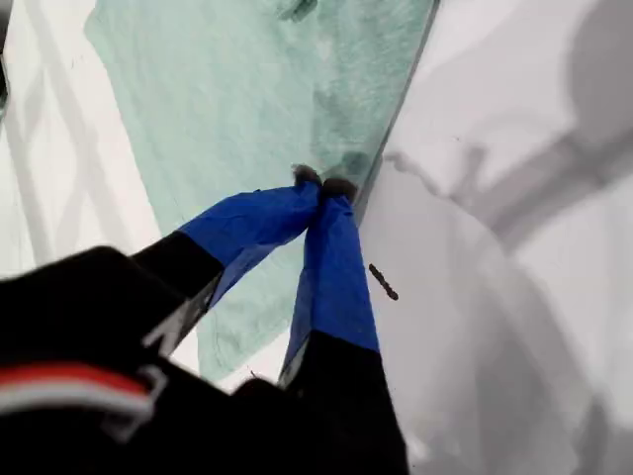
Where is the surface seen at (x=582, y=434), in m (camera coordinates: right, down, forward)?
(0.102, 0.075, 0.186)

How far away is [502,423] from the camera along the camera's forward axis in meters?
0.207

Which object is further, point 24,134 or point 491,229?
point 24,134

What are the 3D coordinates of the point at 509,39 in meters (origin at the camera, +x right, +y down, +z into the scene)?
(0.078, -0.079, 0.196)

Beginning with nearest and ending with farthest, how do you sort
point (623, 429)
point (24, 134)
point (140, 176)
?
point (623, 429) < point (140, 176) < point (24, 134)

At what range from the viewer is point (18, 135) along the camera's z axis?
2.053 ft

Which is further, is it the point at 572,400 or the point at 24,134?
the point at 24,134

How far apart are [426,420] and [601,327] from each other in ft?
0.299

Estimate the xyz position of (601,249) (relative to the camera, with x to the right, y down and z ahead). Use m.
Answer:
(0.105, 0.004, 0.178)

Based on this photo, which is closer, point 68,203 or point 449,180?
point 449,180

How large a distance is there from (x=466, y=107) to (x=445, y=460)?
159 millimetres

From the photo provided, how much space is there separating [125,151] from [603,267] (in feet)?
1.224

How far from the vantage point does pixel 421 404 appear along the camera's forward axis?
23.3cm

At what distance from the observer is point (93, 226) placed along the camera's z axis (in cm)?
47.8

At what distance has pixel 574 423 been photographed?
188 millimetres

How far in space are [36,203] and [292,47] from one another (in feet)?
1.529

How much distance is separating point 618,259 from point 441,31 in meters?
0.119

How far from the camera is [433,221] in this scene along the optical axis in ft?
0.732

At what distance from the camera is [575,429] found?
188mm

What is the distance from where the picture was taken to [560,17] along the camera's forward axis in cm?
18.3

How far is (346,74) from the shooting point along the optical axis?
234 mm

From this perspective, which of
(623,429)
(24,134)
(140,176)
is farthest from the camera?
(24,134)

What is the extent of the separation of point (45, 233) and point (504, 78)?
1.787 feet
